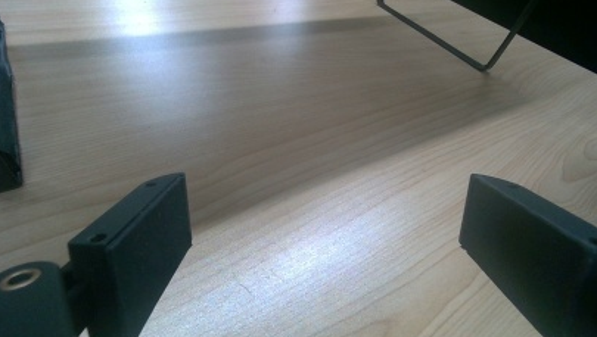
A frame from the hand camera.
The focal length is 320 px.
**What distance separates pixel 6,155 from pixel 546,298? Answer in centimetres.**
21.0

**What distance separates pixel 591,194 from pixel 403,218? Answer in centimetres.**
17.0

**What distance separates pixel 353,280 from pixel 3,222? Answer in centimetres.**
16.9

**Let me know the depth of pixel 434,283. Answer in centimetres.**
16.8

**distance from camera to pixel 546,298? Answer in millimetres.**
67

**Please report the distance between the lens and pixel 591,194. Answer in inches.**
9.6

